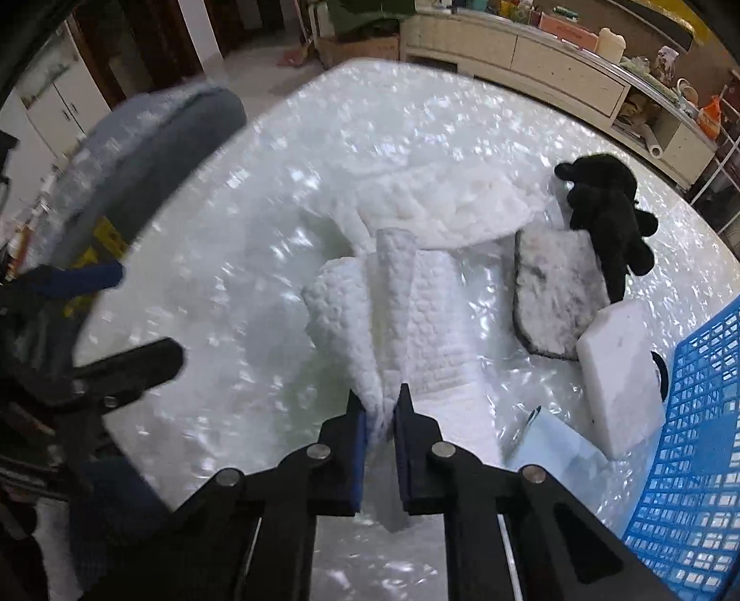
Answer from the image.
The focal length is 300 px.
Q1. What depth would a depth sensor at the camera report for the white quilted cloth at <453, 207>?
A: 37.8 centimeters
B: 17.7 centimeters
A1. B

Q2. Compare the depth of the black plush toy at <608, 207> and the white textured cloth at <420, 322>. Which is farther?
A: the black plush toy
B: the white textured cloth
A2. A

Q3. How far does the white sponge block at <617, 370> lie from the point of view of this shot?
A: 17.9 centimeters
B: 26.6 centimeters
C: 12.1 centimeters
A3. C

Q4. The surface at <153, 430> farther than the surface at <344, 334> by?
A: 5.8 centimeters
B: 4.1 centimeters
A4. A

